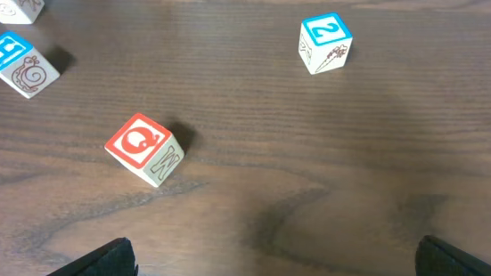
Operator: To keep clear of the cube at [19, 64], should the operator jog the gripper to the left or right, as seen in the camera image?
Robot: Right
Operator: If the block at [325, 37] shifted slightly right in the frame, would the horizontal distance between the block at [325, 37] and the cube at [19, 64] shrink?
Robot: No
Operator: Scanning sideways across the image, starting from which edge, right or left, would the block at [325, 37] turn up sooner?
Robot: Right
